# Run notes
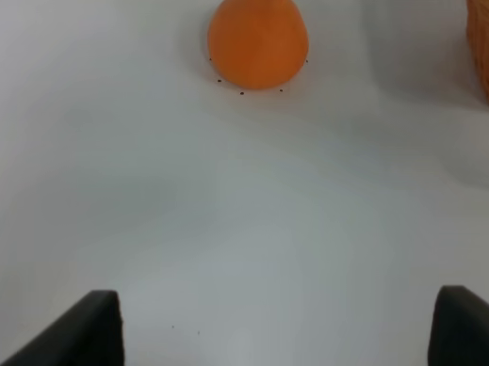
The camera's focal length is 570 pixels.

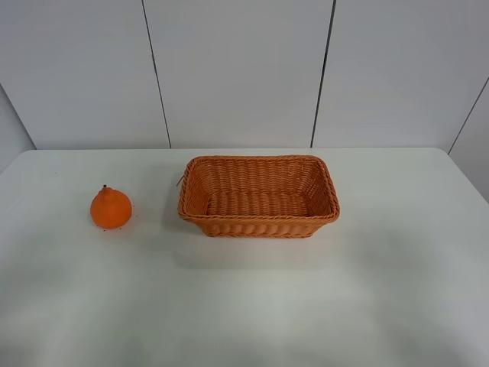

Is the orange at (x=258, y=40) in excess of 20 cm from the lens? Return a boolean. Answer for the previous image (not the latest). True
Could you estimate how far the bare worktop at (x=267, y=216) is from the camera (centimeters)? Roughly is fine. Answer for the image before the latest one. ~42 cm.
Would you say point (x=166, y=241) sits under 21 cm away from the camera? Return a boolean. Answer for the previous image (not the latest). False
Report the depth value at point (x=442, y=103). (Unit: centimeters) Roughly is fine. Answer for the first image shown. ~48 cm.
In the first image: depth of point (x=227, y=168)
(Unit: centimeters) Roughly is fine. ~45 cm.
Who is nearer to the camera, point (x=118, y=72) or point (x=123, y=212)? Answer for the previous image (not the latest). Point (x=123, y=212).
